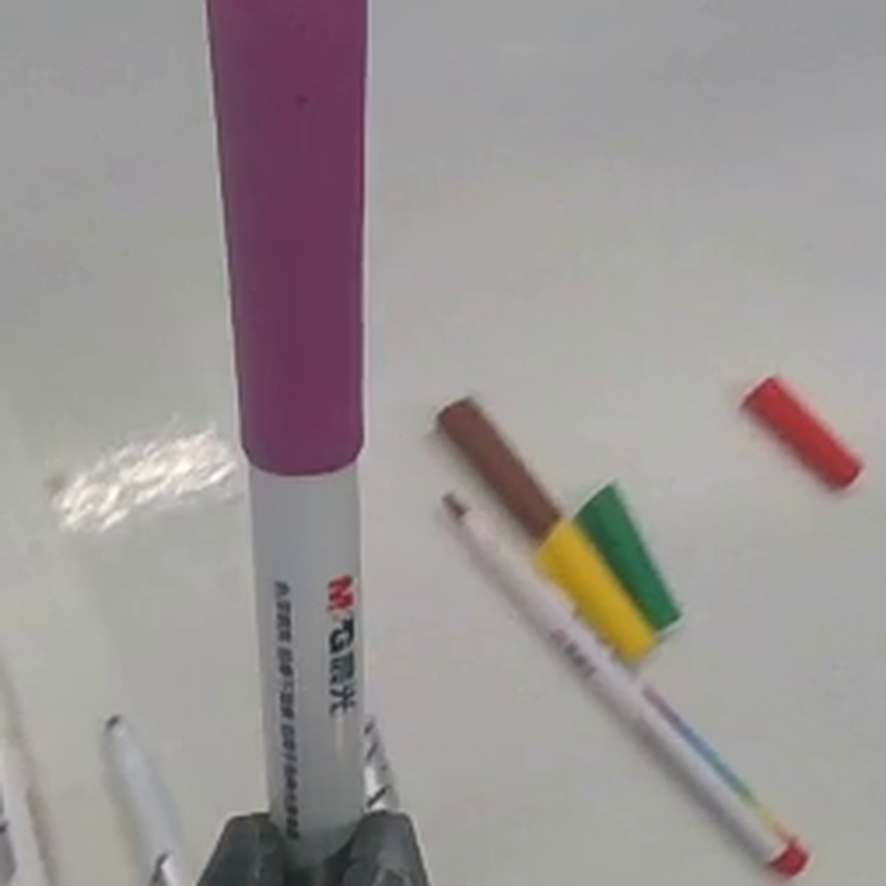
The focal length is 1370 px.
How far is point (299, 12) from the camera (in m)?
0.096
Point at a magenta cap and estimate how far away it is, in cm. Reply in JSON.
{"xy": [288, 8], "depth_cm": 9.6}
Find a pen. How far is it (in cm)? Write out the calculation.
Position in the image: (653, 723)
Edges: (448, 512), (798, 871)
Apparent span = √((798 - 448)² + (871 - 512)²) = 501 px
Actual span ≈ 13.2 cm
Depth = focal length × actual span / apparent span = 1370 × 13.2 / 501 = 36.1 cm
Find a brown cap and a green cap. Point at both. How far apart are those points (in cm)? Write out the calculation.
Brown cap: pixel (467, 425), depth ≈ 36.1 cm
Green cap: pixel (607, 523), depth ≈ 37.0 cm
Offset in the image plane ≈ 4.6 cm
Depth offset = 37.0 - 36.1 = 0.9 cm
Total distance = √(offset in the image plane² + depth offset²) = √(4.6² + 0.9²) = 4.7 cm
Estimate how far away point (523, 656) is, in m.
0.353
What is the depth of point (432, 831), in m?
0.326
